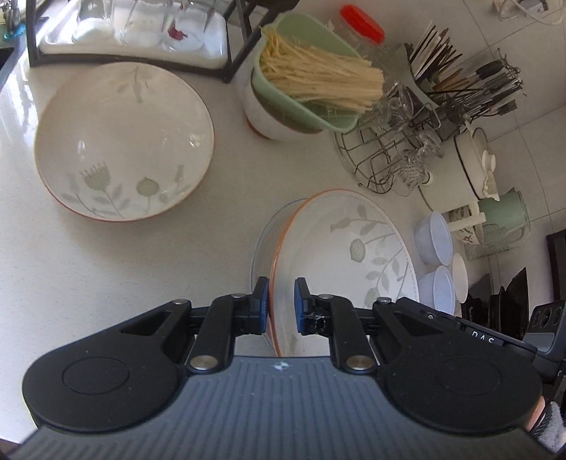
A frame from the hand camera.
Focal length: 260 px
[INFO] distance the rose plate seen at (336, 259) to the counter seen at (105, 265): 7.9 inches
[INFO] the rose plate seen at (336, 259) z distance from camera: 8.3 inches
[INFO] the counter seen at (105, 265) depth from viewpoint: 7.6 inches
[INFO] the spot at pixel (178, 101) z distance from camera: 10.1 inches
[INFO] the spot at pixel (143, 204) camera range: 8.6 inches
